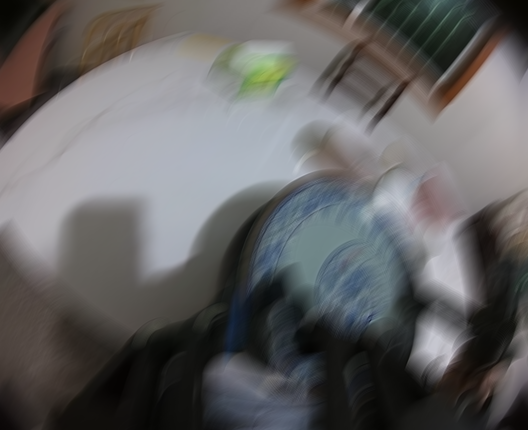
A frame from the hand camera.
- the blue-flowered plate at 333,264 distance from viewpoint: 6.2 in.
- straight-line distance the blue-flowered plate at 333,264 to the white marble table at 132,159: 9.1 in.
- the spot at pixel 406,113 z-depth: 35.4 in.
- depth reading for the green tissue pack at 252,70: 11.6 in.
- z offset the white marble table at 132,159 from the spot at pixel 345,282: 1.1 in.
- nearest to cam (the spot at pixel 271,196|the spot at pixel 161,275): The spot at pixel 161,275.
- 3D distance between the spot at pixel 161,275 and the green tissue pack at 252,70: 14.2 in.
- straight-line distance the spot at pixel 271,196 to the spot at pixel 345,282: 4.8 in.
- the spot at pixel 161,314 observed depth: 5.3 in.
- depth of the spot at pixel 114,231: 5.8 in.
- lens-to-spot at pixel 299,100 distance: 15.6 in.
